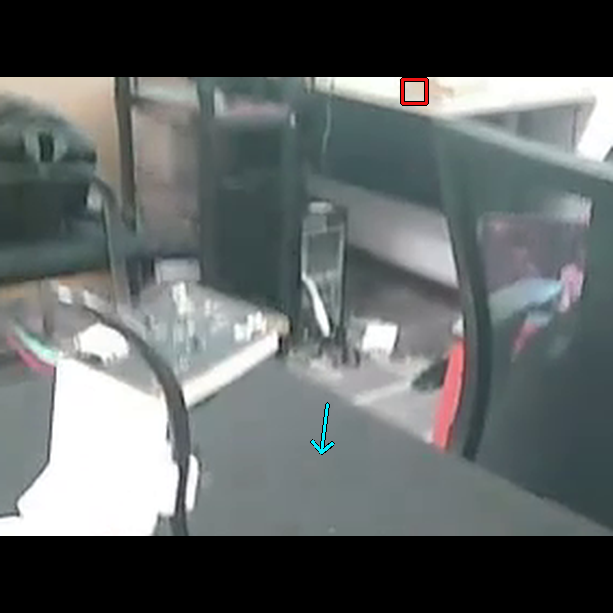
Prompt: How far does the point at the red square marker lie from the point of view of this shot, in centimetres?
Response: About 140.8cm from the camera.

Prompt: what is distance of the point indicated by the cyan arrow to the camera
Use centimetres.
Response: I'd say 60.3cm.

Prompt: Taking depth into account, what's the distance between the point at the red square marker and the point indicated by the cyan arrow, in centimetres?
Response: Approximately 90.6cm.

